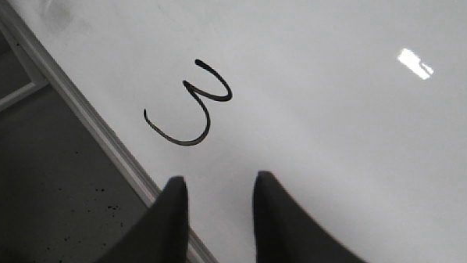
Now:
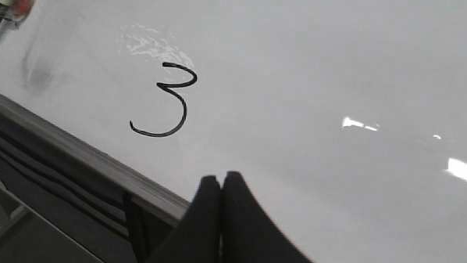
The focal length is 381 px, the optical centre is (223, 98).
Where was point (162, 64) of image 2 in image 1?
[195, 61]
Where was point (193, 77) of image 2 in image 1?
[227, 93]
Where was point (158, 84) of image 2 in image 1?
[184, 82]
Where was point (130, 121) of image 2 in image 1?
[145, 110]
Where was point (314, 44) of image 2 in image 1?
[396, 128]
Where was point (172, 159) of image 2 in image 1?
[179, 171]
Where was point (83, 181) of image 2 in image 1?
hidden
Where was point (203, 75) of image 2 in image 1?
[238, 97]
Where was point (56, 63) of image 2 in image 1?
[78, 3]
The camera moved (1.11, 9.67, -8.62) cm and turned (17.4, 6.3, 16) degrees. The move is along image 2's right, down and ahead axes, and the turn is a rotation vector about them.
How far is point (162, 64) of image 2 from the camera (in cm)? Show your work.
Same point in image 1: (195, 61)
Lens distortion: small
Without the rotation = (195, 61) rotated by (-17.4, -6.3, -16) degrees = (159, 193)
Shift in y = 193 - 64 = 129 px
Pixels from centre = 193 - 98 = 95 px
Depth = (focal length · move down - pixels from centre · move ahead) / shift = (381 · 9.67 - 95 · (-8.62)) / 129 = (3684.27 - (-818.9)) / 129 = 4503.17 / 129 = 34.9 cm
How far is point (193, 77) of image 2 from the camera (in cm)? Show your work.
Same point in image 1: (227, 93)
Lens distortion: small
Without the rotation = (227, 93) rotated by (-17.4, -6.3, -16) degrees = (200, 216)
Shift in y = 216 - 77 = 139 px
Pixels from centre = 216 - 98 = 118 px
Depth = (focal length · move down - pixels from centre · move ahead) / shift = (381 · 9.67 - 118 · (-8.62)) / 139 = (3684.27 - (-1017.16)) / 139 = 4701.43 / 139 = 33.8 cm
